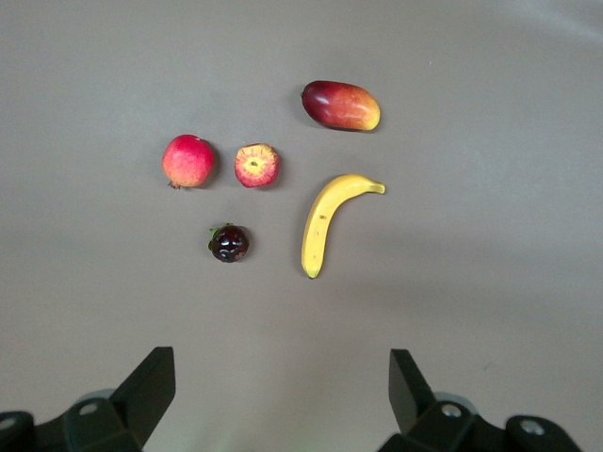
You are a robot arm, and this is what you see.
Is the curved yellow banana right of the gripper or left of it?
right
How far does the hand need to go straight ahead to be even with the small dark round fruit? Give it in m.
0.414 m
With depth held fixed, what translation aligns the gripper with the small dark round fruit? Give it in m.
left 0.109 m; up 0.003 m
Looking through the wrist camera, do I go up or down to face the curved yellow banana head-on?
up
